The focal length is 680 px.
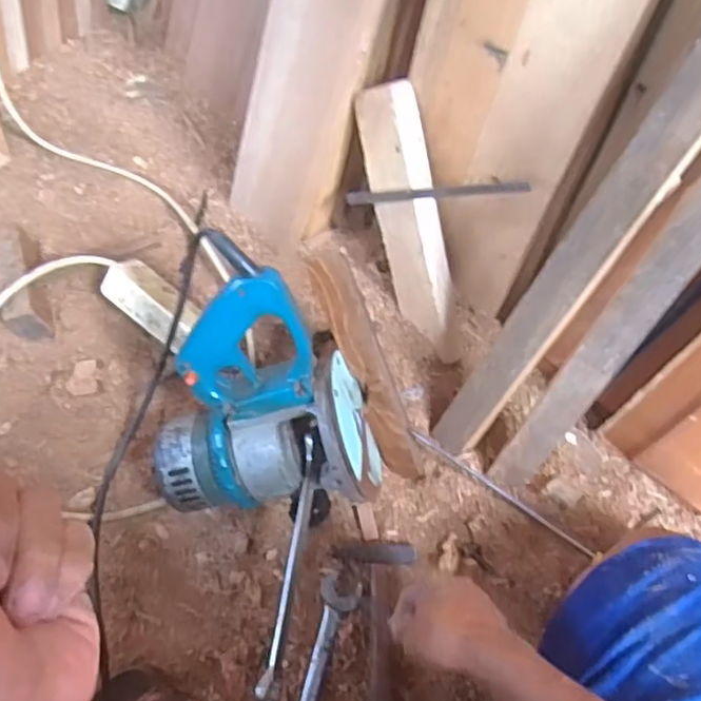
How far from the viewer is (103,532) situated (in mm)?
772

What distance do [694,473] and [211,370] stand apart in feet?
1.716

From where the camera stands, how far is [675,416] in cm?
70.7

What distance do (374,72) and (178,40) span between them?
0.445 metres

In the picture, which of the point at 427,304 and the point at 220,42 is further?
the point at 220,42

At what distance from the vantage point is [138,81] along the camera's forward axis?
1078 millimetres

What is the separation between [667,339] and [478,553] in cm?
31.2

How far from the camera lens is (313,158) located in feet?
2.609

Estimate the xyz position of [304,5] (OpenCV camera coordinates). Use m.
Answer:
(-0.046, -0.342, 0.673)

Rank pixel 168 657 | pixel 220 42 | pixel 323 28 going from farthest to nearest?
pixel 220 42 > pixel 168 657 > pixel 323 28

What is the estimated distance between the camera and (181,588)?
772 millimetres

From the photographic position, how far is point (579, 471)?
792 millimetres

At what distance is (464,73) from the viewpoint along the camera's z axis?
70.4cm

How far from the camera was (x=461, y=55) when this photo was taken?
69.5cm

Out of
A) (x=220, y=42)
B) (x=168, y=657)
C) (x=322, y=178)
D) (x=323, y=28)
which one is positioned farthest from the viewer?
(x=220, y=42)

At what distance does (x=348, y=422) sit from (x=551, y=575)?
0.970 feet

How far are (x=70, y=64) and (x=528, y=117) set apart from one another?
2.515 feet

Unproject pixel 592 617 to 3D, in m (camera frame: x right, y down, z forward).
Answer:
(0.213, 0.234, 0.600)

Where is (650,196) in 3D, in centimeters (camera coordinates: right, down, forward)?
(24.7, -12.6, 55.5)

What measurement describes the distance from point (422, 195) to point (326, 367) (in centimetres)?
23.9

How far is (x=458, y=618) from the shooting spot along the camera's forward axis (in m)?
0.552

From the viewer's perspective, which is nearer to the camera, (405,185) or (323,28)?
(323,28)

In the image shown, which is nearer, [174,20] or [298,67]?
[298,67]
